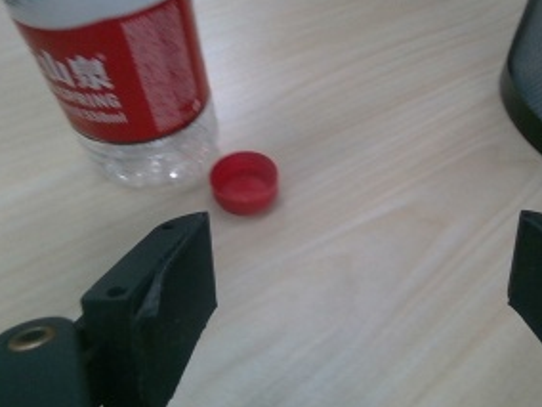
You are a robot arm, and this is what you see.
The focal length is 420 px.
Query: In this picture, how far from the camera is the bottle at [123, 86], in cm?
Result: 16 cm
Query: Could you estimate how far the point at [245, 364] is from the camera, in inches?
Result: 6 in
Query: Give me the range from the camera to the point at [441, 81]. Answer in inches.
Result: 11 in
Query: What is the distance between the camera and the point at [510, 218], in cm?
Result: 20 cm
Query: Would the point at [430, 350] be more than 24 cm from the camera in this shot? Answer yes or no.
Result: no
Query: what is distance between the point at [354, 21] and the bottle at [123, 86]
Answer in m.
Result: 0.22 m
